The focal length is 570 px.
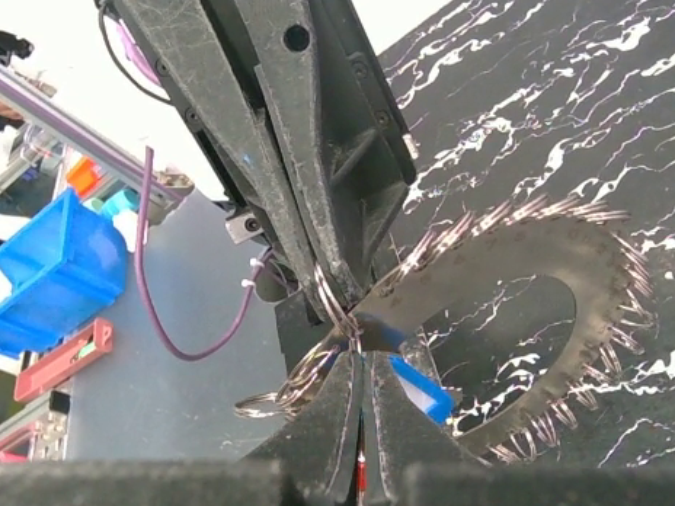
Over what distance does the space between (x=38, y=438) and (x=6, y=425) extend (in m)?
0.078

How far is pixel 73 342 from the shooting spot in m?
0.848

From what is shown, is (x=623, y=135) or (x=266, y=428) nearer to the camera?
(x=623, y=135)

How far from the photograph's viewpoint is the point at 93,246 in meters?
0.857

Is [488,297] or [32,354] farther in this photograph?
[32,354]

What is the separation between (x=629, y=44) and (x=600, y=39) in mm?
32

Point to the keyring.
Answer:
(559, 234)

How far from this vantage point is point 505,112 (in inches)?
22.77

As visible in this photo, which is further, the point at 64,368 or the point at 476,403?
the point at 64,368

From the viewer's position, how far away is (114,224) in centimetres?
91.4

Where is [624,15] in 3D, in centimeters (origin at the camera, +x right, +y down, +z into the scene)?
(27.8, -23.0, 54.6)

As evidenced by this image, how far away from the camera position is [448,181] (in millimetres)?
580

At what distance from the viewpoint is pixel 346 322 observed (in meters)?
0.146

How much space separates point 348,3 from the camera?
0.201m

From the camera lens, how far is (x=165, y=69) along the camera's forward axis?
19.1 centimetres

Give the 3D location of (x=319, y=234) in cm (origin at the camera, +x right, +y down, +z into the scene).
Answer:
(-0.4, -0.4, 14.5)

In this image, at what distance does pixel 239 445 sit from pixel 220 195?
0.829 ft

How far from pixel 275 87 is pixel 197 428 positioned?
53.9 centimetres
